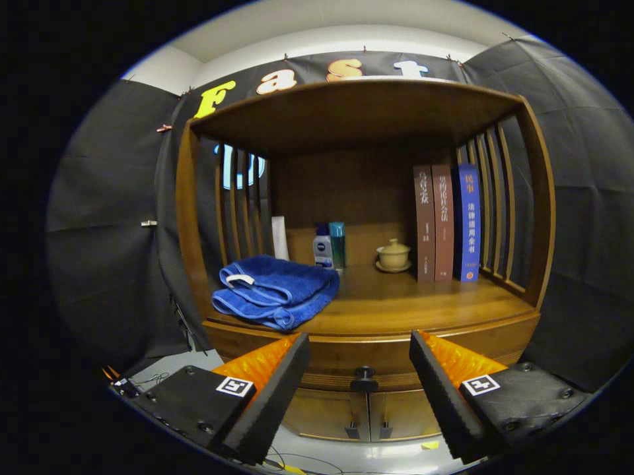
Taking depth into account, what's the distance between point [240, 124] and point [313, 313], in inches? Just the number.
16.1
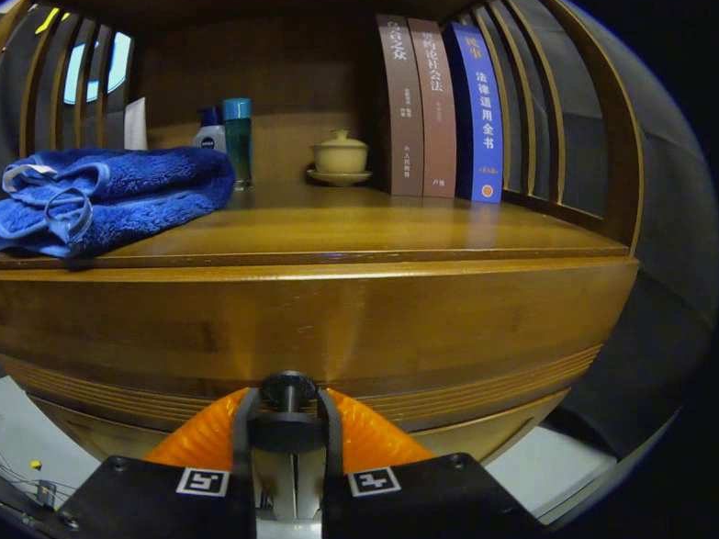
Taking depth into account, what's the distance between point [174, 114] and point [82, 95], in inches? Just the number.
6.9
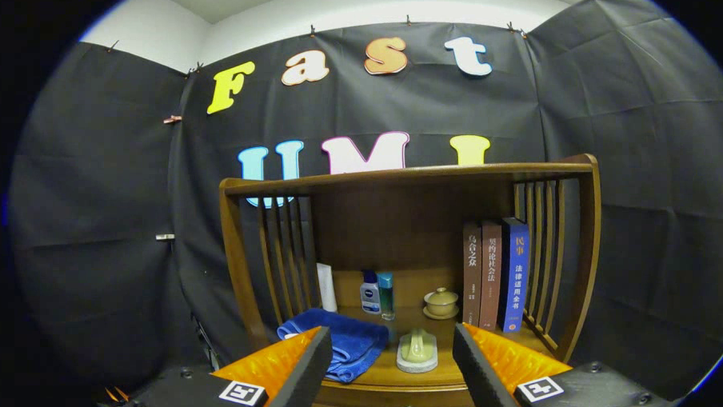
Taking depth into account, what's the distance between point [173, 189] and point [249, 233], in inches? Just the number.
25.8
